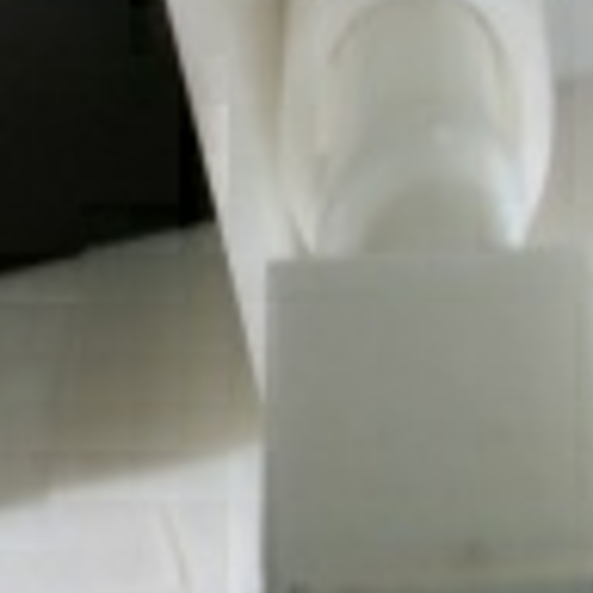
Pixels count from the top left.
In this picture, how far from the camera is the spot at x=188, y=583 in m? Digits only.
0.154
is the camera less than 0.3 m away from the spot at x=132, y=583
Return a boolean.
true
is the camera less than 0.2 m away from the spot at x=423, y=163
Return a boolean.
true
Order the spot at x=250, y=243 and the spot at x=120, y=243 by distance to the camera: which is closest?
spot at x=250, y=243
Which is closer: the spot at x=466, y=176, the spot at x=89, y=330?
spot at x=466, y=176
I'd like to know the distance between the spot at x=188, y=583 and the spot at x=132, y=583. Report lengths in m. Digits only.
0.009
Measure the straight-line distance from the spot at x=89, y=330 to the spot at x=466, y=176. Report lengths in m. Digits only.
0.086
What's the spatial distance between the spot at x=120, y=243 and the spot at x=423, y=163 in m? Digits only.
0.086
